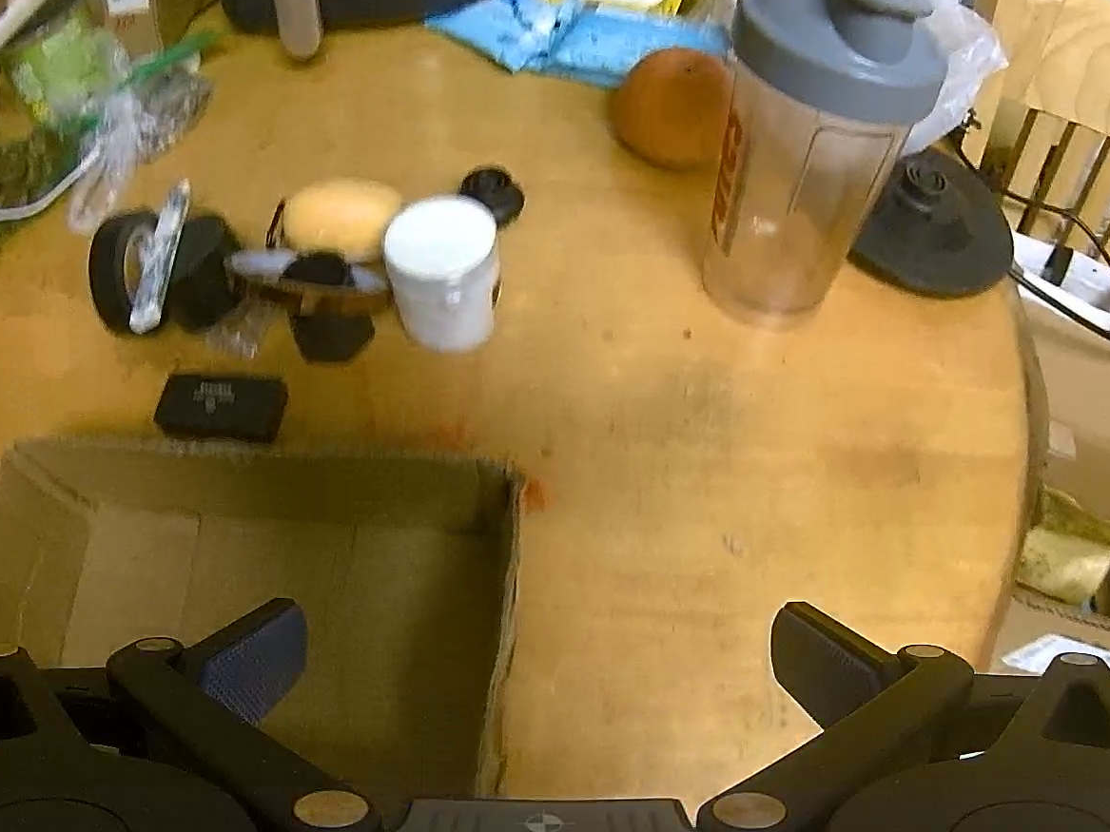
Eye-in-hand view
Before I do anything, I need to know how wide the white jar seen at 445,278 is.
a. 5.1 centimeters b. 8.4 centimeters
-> a. 5.1 centimeters
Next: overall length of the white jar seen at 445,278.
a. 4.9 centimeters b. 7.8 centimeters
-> b. 7.8 centimeters
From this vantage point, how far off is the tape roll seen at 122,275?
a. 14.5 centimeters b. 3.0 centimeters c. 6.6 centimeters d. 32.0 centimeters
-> d. 32.0 centimeters
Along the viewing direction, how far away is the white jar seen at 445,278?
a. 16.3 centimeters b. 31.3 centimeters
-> b. 31.3 centimeters
